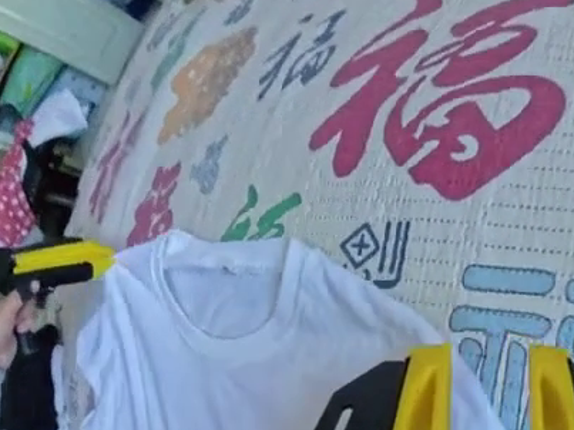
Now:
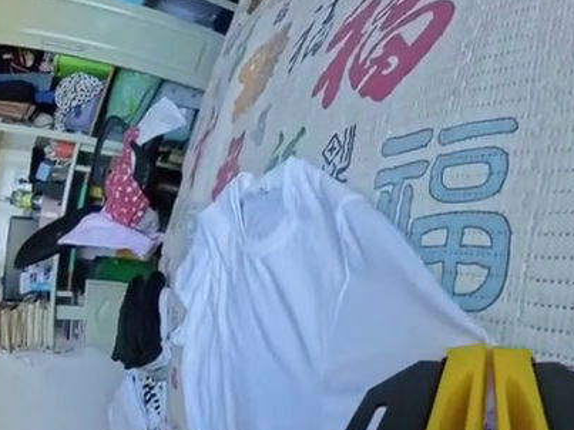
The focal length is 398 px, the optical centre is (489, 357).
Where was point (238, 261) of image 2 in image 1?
[185, 359]
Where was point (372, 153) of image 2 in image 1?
[443, 276]
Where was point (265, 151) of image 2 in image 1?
[222, 207]
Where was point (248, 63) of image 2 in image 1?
[186, 67]
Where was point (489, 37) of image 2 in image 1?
out of view
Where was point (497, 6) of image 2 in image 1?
out of view
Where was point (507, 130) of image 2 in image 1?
out of view
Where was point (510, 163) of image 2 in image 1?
out of view
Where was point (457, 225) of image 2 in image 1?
out of view
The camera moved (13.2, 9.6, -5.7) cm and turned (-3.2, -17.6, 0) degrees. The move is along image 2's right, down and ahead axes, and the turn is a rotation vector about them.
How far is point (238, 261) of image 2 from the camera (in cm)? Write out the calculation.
Match in image 1: (185, 359)
Lens distortion: too large to triangulate
Depth ≈ 41.8 cm
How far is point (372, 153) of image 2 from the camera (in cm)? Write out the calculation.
Match in image 1: (443, 276)
Lens distortion: too large to triangulate
Depth ≈ 27.4 cm
